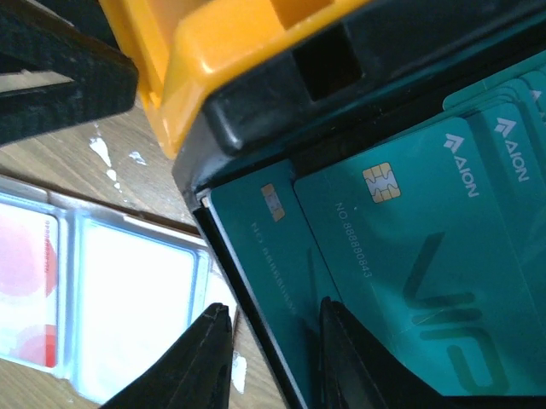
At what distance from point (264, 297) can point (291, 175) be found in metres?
0.043

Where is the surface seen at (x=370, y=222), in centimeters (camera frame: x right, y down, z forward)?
(2.8, 0.5, 9.7)

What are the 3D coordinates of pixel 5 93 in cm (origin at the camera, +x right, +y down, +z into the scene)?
(-6.7, -2.8, 8.3)

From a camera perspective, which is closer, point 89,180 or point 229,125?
point 229,125

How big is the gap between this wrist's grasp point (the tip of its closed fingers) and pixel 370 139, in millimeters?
62

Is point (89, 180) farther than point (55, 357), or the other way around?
point (55, 357)

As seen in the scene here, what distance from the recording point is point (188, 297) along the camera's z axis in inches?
5.83

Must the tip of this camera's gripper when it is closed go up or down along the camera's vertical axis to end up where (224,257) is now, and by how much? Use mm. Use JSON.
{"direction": "up", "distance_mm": 18}

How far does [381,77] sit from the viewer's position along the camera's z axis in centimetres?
3.9

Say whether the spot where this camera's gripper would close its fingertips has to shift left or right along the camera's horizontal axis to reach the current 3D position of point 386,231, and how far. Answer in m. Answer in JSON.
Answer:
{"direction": "right", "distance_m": 0.032}

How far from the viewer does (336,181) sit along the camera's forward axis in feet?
0.328

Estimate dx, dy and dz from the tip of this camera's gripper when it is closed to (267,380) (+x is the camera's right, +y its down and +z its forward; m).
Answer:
(-0.004, 0.045, 0.053)

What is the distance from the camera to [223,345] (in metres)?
0.084

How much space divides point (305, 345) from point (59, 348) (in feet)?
0.493

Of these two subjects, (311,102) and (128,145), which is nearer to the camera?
(311,102)

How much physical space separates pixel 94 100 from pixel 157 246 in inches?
2.82

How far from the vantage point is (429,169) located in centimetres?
8.6

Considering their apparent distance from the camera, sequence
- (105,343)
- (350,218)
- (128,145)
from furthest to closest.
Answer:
(105,343) > (128,145) > (350,218)

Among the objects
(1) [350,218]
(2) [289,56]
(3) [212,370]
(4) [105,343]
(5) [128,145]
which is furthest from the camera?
(4) [105,343]

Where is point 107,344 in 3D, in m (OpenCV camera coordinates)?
(-0.086, 0.072, 0.170)

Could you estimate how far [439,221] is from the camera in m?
0.088

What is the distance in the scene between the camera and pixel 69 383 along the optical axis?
185 mm

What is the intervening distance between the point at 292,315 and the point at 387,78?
65 mm

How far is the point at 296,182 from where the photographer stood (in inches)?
4.13

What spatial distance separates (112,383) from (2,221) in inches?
3.88

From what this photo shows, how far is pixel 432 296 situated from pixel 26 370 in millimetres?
224

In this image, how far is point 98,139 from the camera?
5.75 inches
